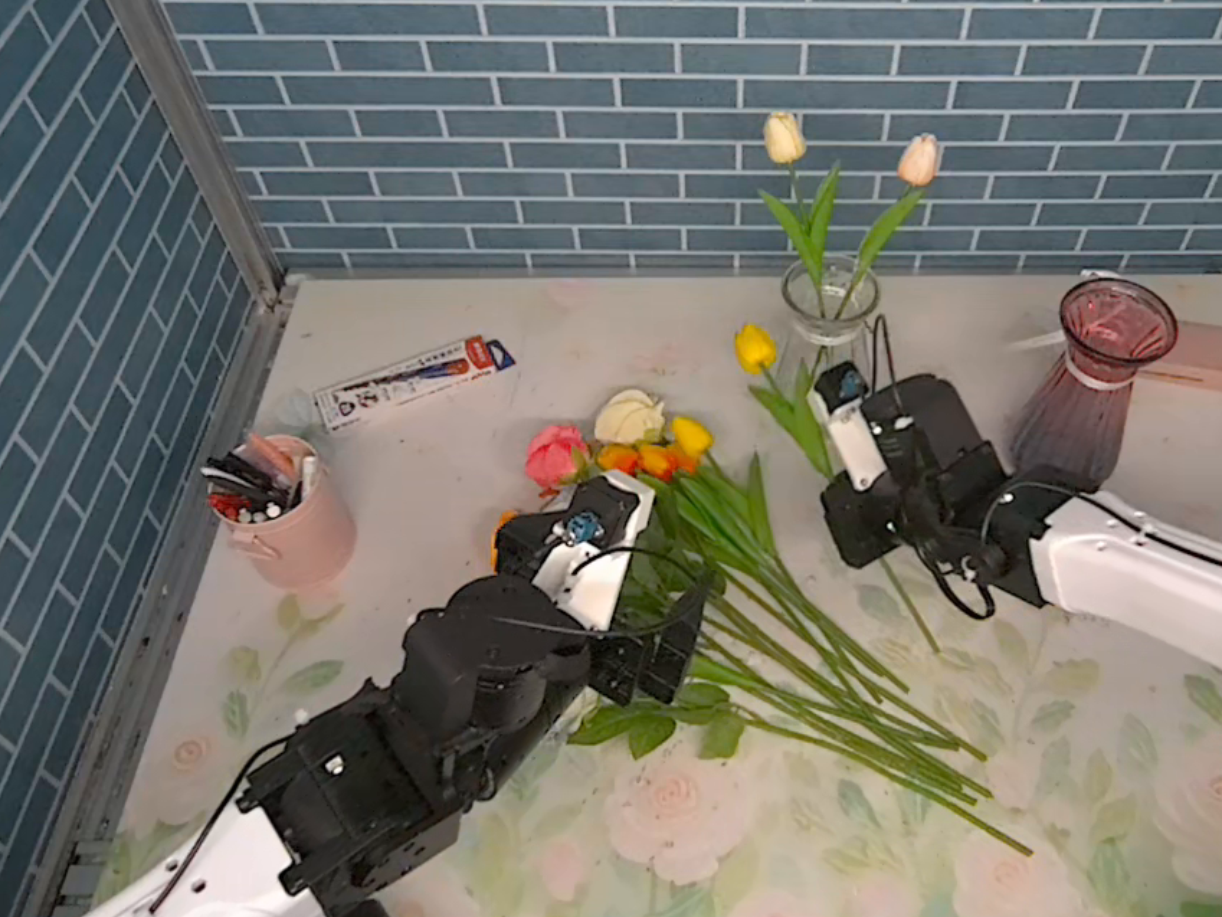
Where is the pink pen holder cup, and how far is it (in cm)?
(281, 506), 89.6 cm
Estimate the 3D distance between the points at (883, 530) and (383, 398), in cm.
57.6
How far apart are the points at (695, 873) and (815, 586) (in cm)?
26.7
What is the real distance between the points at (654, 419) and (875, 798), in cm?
40.5
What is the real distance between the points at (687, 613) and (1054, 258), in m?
0.813
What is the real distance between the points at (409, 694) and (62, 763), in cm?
58.7
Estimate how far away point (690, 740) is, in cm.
88.7
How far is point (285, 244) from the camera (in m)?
1.243
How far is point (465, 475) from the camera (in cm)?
105.8
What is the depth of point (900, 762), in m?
0.879
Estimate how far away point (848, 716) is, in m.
0.898
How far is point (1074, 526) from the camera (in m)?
0.619
